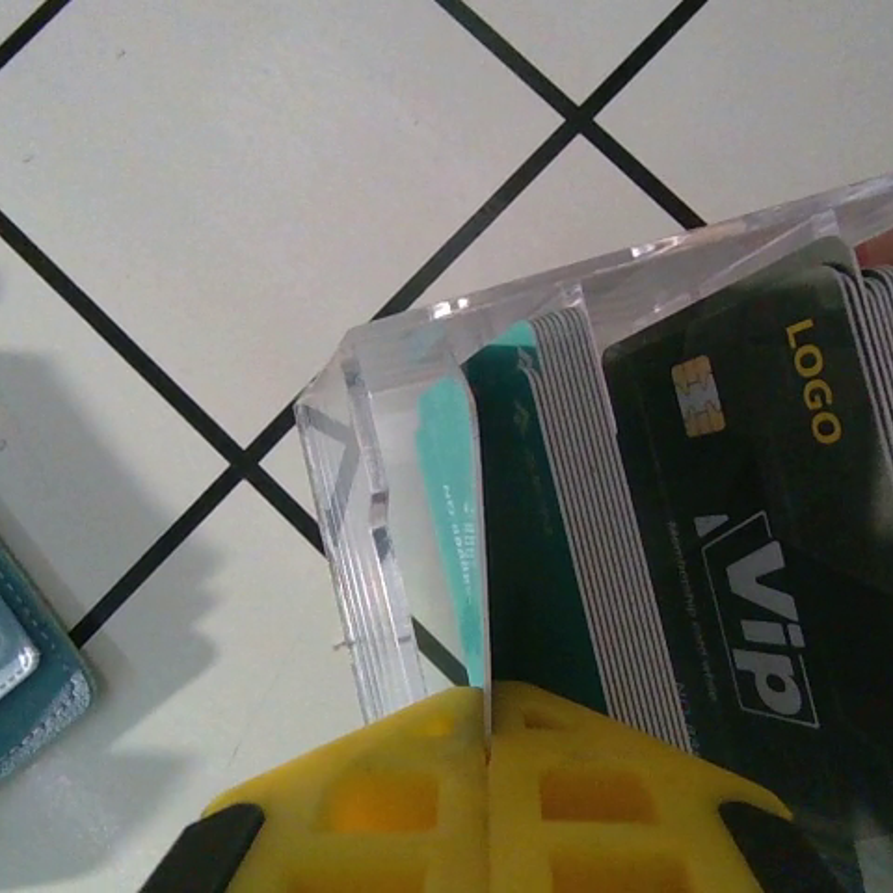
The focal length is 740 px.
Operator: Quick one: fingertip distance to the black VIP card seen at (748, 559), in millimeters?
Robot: 43 mm
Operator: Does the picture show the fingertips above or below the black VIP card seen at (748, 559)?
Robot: below
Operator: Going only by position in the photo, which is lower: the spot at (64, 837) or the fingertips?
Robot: the spot at (64, 837)
